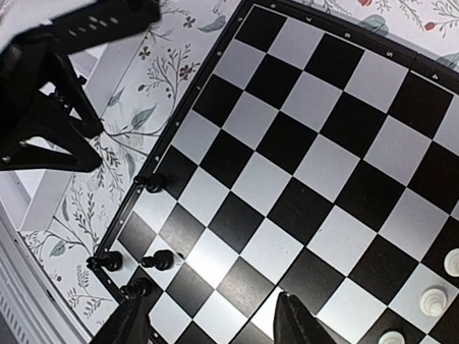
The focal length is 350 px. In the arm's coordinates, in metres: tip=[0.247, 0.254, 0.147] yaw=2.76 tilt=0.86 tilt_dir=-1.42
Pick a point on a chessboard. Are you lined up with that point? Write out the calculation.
Chessboard: at (326, 157)
Spot straight below the gripper: (311, 265)
Error right in the image: about 0.014 m
Error up in the image: about 0.066 m
Image right, in the arm's axes = (cos(yaw), sin(yaw)) = (cos(2.76), sin(2.76)) = (-0.928, 0.372)
Image up, in the arm's axes = (-sin(yaw), cos(yaw)) = (-0.372, -0.928)
Move = error right * image right + error up * image up = 0.014 * (-0.928, 0.372) + 0.066 * (-0.372, -0.928) = (-0.038, -0.056) m
New position = tip + move = (0.247, 0.254) + (-0.038, -0.056) = (0.209, 0.198) m
Distance to move = sqrt((-0.038)^2 + (-0.056)^2) = 0.068 m
Lined up (within 0.02 m)? 0.068 >= 0.02, so no
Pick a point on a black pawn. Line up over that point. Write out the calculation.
Black pawn: at (163, 260)
Spot straight below the gripper: (311, 265)
Error right in the image: about -0.107 m
Error up in the image: about 0.003 m
Image right, in the arm's axes = (cos(yaw), sin(yaw)) = (cos(2.76), sin(2.76)) = (-0.928, 0.372)
Image up, in the arm's axes = (-sin(yaw), cos(yaw)) = (-0.372, -0.928)
Move = error right * image right + error up * image up = -0.107 * (-0.928, 0.372) + 0.003 * (-0.372, -0.928) = (0.098, -0.043) m
New position = tip + move = (0.247, 0.254) + (0.098, -0.043) = (0.345, 0.211) m
Distance to move = sqrt(0.098^2 + (-0.043)^2) = 0.107 m
Lined up to begin with (within 0.02 m)? 0.107 >= 0.02, so no
